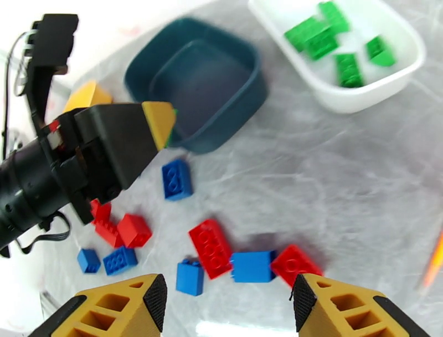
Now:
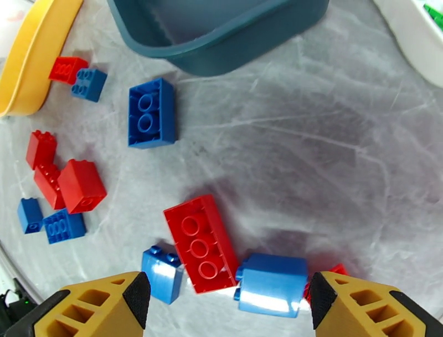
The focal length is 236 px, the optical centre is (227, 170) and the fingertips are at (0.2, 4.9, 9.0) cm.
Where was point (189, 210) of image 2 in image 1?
[202, 229]
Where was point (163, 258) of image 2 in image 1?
[190, 264]
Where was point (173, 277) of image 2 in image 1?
[197, 275]
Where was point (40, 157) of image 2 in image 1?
[99, 216]
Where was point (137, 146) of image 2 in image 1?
[170, 199]
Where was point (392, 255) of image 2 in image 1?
[340, 238]
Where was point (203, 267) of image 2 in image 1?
[213, 261]
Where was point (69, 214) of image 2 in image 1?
[126, 248]
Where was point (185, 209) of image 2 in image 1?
[200, 228]
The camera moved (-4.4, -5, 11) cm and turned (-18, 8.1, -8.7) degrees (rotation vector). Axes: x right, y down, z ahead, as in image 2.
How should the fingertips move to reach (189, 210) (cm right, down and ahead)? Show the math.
Same point in image 1: (202, 229)
Lens distortion: small
Corrected for the turn = (202, 229) rotated by (18, -8.1, 8.7) degrees = (165, 147)
Disparity in y = 147 - 210 = -63 px
Pixels from centre = 147 - 170 = -23 px
Depth = (focal length · move down - pixels from centre · move ahead) / disparity = (236 · (-5) - (-23) · 11) / (-63) = (-1180 - (-253)) / (-63) = -927 / (-63) = 14.7 cm
Right of the camera = (x - centre x) · depth / focal length = (189 - 227) · 14.7 / 236 = -2.4 cm
Down from the camera = (y - centre y) · depth / focal length = (210 - 170) · 14.7 / 236 = 2.5 cm
From the fingertips = (right, down, depth) - fingertips = (-2.4, 2.5, 14.7) - (0.2, 4.9, 9.0) = (-2.6, -2.4, 5.7) cm
Is that point where the fingertips would close? no
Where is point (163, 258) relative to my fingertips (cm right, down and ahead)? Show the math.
Same point in image 1: (190, 264)
Lens distortion: small
Corrected for the turn = (190, 264) rotated by (18, -8.1, 8.7) degrees = (150, 178)
Disparity in y = 178 - 258 = -80 px
Pixels from centre = 178 - 170 = 8 px
Depth = (focal length · move down - pixels from centre · move ahead) / disparity = (236 · (-5) - 8 · 11) / (-80) = (-1180 - 88) / (-80) = -1268 / (-80) = 15.8 cm
Right of the camera ≈ -4.7 cm
Down from the camera ≈ 6.5 cm
From the fingertips = (right, down, depth) - fingertips = (-4.7, 6.5, 15.8) - (0.2, 4.9, 9.0) = (-4.9, 1.6, 6.8) cm
Is that point where the fingertips would close? no
